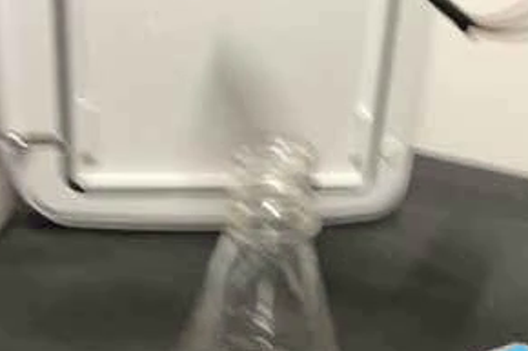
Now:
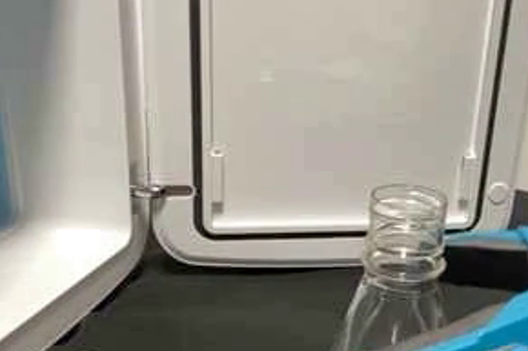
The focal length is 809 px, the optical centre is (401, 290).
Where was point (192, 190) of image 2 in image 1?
[60, 141]
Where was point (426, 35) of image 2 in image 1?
out of view
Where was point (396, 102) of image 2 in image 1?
[282, 54]
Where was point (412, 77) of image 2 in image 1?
[299, 28]
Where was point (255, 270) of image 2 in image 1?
[134, 228]
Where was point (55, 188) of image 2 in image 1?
out of view
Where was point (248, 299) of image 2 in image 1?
[124, 259]
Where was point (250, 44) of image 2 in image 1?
out of view
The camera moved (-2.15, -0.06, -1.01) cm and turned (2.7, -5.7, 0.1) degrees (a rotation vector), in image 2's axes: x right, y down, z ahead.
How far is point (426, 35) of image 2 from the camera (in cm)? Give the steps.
Same point in image 1: out of view, so can't triangulate
Estimated depth ≈ 56.1 cm
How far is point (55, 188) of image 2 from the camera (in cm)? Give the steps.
Same point in image 1: out of view, so can't triangulate
Estimated depth ≈ 54.0 cm
